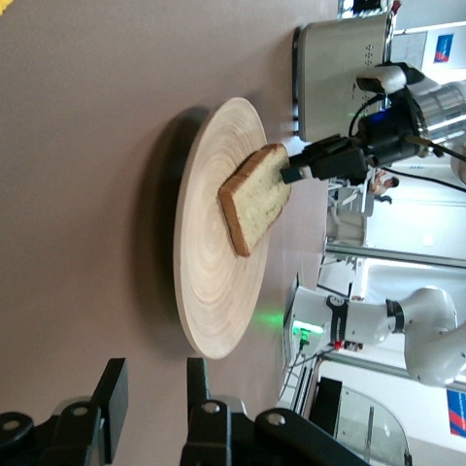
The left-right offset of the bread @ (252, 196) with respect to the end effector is 10.2 cm right.
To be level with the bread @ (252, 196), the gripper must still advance 33.4 cm.
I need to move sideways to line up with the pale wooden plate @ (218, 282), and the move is 5.8 cm right.
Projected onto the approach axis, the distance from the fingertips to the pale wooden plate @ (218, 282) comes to 32.8 cm.
